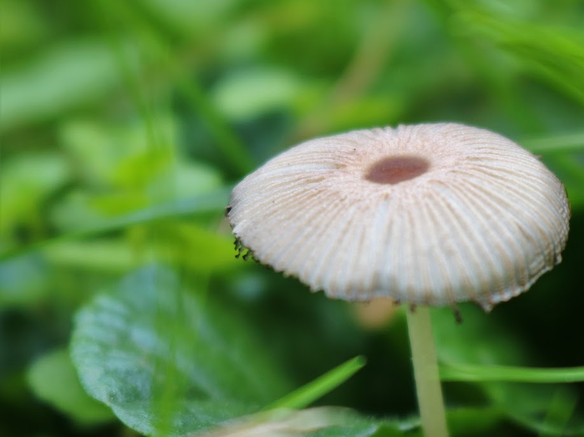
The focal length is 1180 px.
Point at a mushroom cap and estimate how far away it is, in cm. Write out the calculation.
Pixel: (406, 215)
Edges: (228, 210), (569, 220)
Apparent span = √((569 - 228)² + (220 - 210)²) = 341 px
Physical span ≈ 2.4 cm
Distance = focal length · physical span / apparent span = 1180 · 2.4 / 341 = 8.3 cm
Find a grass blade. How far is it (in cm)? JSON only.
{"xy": [318, 385], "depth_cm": 8.3}
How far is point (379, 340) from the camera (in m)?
0.118
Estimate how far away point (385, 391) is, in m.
0.116
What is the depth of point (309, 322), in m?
0.119
